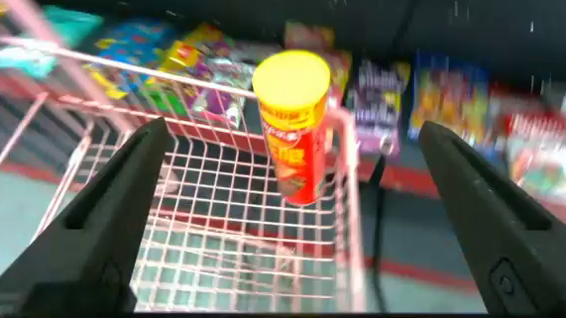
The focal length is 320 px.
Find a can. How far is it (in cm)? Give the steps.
Pixel: (292, 124)
Endpoints: (261, 124), (326, 129)
Size in pixels = √((326 - 261)² + (129 - 124)²) = 65 px
Physical size ≈ 6.7 cm
Distance = focal length · physical size / size in pixels = 320 · 6.7 / 65 = 33.0 cm
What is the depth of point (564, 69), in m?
0.680
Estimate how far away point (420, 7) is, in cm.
63.8
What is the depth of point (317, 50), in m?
0.763
